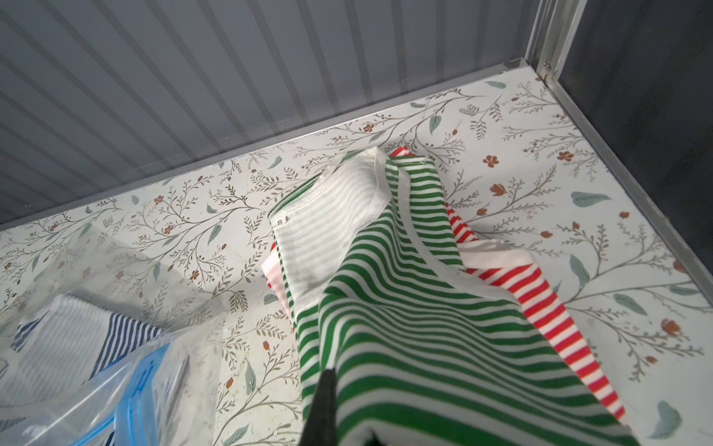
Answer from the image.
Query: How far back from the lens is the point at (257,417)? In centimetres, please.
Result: 26.5 centimeters from the camera.
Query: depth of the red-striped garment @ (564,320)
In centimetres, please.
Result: About 20.3 centimeters from the camera.
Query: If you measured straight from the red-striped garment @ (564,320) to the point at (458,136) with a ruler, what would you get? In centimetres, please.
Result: Estimated: 24.3 centimeters.
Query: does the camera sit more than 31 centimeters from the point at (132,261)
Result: Yes
